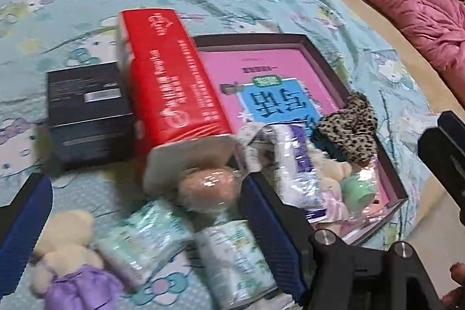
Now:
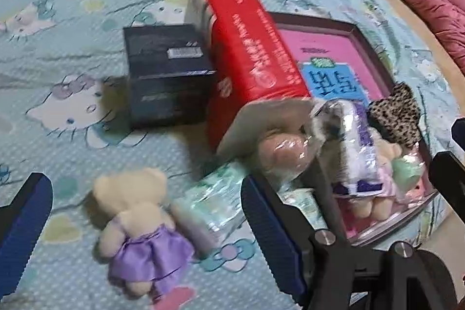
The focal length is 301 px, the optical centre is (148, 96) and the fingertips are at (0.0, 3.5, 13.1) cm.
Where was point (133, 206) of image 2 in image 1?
[58, 247]
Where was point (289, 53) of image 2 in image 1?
[210, 86]
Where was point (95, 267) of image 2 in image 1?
[33, 302]
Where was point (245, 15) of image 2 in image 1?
[165, 49]
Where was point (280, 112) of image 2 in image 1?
[196, 150]
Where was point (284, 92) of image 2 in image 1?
[198, 130]
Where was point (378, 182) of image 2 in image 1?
[320, 208]
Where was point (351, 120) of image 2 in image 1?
[286, 146]
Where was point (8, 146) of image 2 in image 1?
out of view
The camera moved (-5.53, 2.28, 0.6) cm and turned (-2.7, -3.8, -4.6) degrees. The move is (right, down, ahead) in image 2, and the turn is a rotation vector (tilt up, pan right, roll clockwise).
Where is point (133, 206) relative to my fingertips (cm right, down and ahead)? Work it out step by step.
Match in image 1: (58, 247)
Lens distortion: too large to triangulate
Depth ≈ 21.4 cm
Right of the camera ≈ -1.2 cm
Down from the camera ≈ 8.2 cm
From the fingertips = (right, down, depth) − fingertips = (-1.2, 8.2, 21.4) − (0.0, 3.5, 13.1) = (-1.2, 4.7, 8.3) cm
Between the fingers? no
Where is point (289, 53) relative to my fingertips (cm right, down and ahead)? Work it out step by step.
Match in image 1: (210, 86)
Lens distortion: too large to triangulate
Depth ≈ 24.8 cm
Right of the camera ≈ 12.6 cm
Down from the camera ≈ -3.9 cm
From the fingertips = (right, down, depth) − fingertips = (12.6, -3.9, 24.8) − (0.0, 3.5, 13.1) = (12.6, -7.4, 11.7) cm
Between the fingers? no
